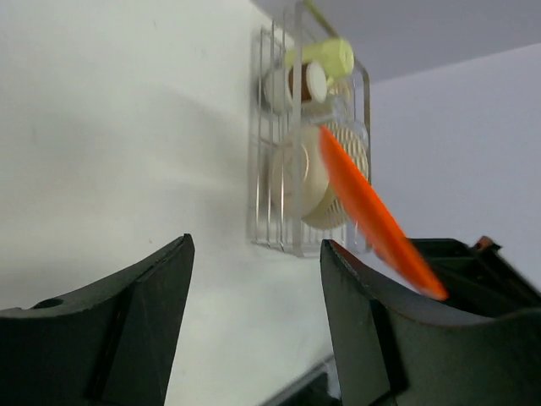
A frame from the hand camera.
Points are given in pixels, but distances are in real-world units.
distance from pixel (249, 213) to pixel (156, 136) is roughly 8.1 inches
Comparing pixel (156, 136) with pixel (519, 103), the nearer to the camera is pixel (156, 136).
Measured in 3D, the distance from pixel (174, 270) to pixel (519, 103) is 33.9 inches.
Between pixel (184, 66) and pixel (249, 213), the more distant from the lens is pixel (249, 213).
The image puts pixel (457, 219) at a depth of 30.4 inches.
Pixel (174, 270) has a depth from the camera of 4.8 inches.
